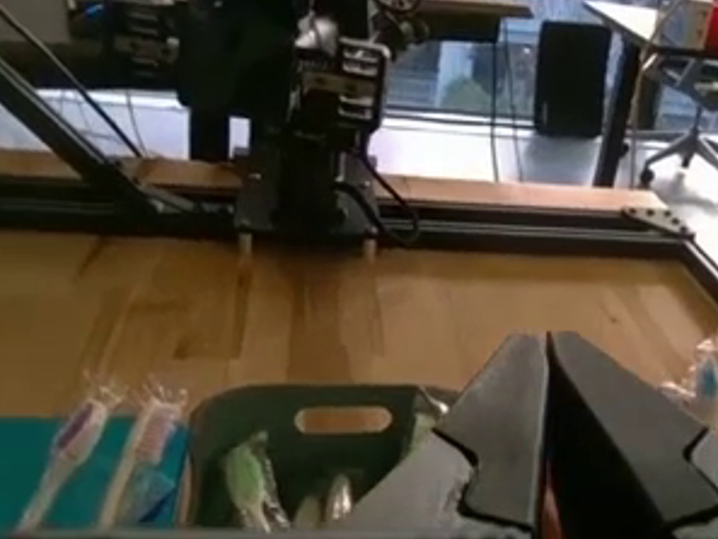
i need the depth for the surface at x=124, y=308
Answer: 59.9 centimetres.
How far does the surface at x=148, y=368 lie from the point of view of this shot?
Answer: 53.4 centimetres.
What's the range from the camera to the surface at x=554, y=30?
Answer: 337.3 centimetres.
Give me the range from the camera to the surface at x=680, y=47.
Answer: 230.0 centimetres.
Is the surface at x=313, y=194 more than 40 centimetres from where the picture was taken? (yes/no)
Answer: Yes.
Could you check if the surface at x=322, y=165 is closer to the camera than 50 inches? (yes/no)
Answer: Yes.
